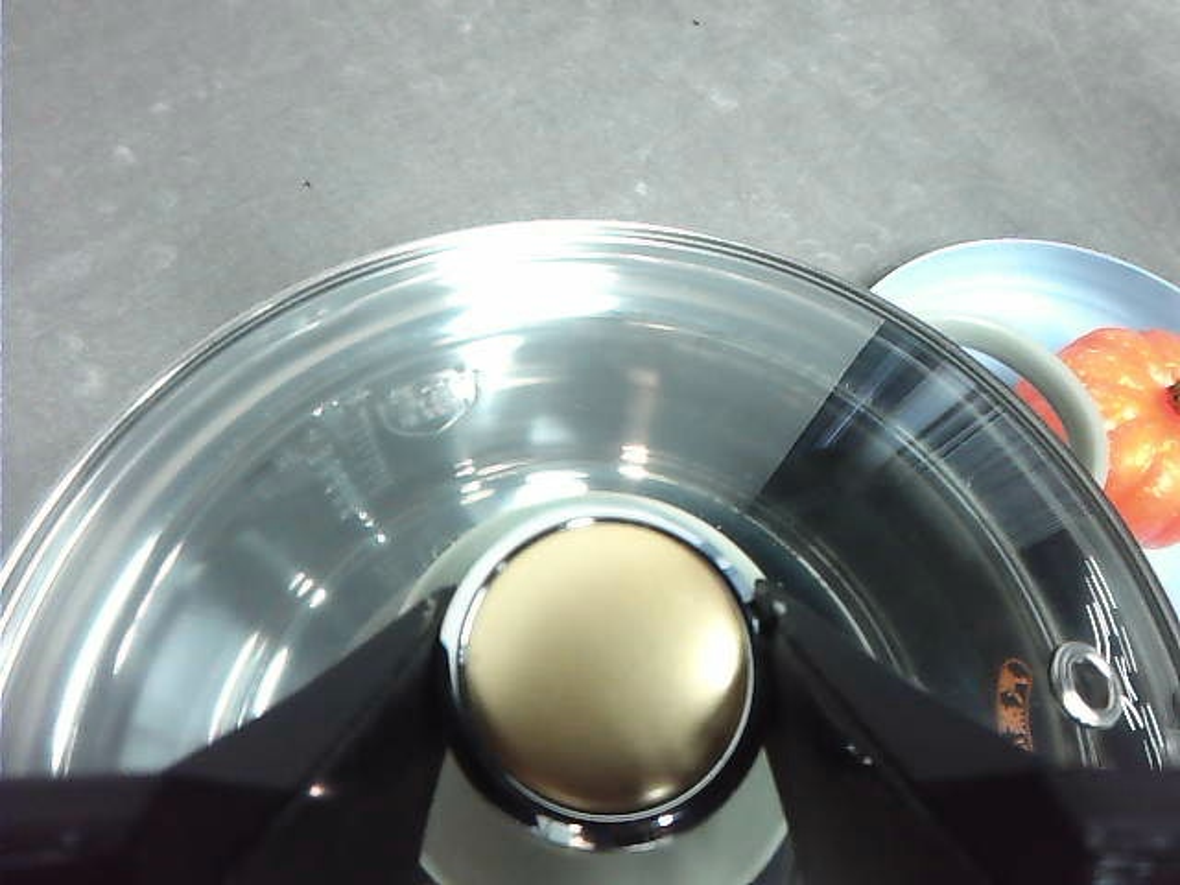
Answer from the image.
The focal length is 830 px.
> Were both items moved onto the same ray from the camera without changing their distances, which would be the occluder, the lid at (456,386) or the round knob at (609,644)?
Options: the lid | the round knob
the round knob
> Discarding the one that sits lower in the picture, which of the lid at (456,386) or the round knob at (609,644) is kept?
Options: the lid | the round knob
the lid
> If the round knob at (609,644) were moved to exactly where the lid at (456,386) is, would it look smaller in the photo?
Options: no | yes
yes
